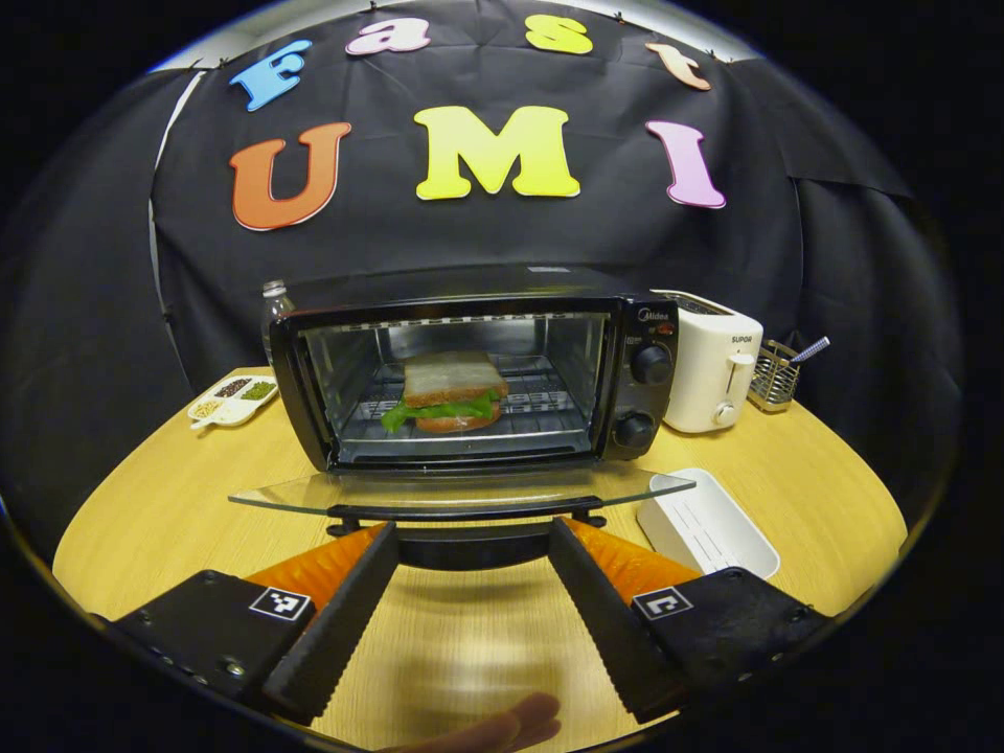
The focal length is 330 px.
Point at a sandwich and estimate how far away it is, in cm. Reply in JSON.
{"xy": [456, 388], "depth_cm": 29.8}
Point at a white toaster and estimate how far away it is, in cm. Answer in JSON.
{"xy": [716, 333], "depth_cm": 27.2}
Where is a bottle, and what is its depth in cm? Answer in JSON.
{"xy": [279, 304], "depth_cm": 33.9}
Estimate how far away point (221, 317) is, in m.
0.63
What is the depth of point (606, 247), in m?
0.59
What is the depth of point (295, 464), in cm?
33.0
